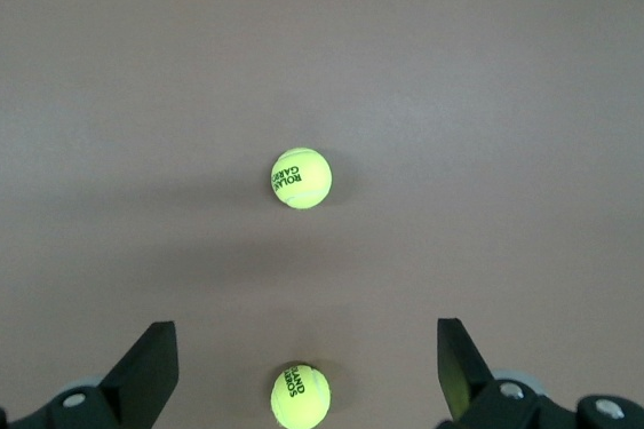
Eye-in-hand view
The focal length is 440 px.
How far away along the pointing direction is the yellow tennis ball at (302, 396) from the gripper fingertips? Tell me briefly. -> Still 28.9 cm.
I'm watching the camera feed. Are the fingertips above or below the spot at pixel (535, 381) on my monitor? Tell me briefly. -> In the photo, the fingertips are above the spot at pixel (535, 381).
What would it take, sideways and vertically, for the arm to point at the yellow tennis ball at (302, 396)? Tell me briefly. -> About 2.3 cm to the left and 22.4 cm down.
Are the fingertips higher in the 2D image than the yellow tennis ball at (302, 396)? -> Yes.
